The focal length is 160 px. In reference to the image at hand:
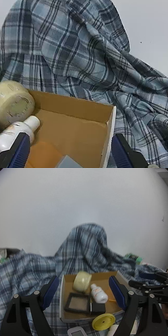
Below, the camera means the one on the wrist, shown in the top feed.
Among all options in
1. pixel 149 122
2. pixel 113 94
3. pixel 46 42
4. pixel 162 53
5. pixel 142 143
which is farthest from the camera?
pixel 162 53

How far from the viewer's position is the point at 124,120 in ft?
0.870

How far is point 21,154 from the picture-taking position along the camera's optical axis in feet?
0.296

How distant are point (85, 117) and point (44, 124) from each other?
0.071 metres

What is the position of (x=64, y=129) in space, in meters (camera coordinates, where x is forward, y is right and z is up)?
(0.254, -0.031, -0.074)

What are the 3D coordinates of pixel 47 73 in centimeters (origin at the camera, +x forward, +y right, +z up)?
(31.6, -7.1, 2.2)

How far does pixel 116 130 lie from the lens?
250 mm

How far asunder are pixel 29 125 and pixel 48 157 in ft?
0.204

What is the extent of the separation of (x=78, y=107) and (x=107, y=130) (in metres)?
0.061

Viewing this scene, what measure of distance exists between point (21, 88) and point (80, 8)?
0.531 ft

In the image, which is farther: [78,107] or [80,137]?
[78,107]

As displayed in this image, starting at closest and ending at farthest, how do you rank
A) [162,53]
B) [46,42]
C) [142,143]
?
[142,143] < [46,42] < [162,53]

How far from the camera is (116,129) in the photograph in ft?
0.825

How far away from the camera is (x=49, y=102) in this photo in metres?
0.279

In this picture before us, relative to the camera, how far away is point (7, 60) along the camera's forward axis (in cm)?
29.9

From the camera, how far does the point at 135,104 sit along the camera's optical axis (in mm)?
275

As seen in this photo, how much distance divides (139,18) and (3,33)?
320mm

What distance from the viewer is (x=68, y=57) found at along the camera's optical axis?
28.6 cm

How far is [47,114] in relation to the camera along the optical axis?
0.282 meters

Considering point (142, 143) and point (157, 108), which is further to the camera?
point (157, 108)

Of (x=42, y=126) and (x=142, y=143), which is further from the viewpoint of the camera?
(x=42, y=126)

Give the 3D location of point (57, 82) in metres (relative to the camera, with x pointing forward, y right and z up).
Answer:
(0.320, -0.052, 0.004)

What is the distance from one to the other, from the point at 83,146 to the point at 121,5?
0.333 metres
